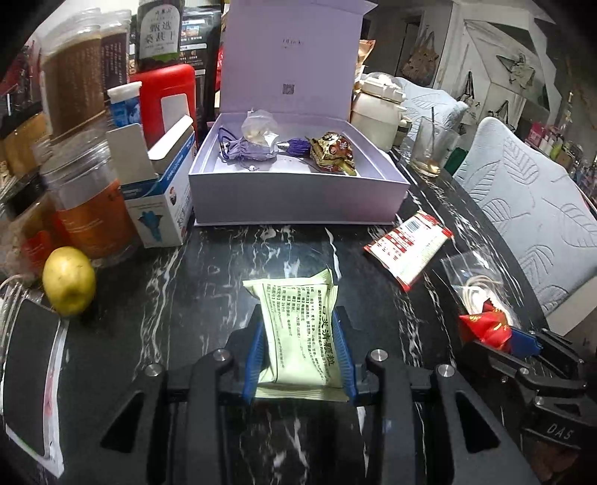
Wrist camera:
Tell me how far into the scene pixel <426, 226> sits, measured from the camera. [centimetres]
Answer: Its depth is about 25.1 centimetres.
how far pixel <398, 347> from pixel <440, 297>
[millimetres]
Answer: Looks like 79 millimetres.
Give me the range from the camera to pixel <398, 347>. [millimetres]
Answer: Pixel <398, 347> sits about 155 millimetres away.
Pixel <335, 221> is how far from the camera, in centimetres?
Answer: I'd estimate 23.9 centimetres.
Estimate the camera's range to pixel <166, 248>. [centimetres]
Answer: Depth: 18.9 centimetres.
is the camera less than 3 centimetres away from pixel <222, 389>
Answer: nope
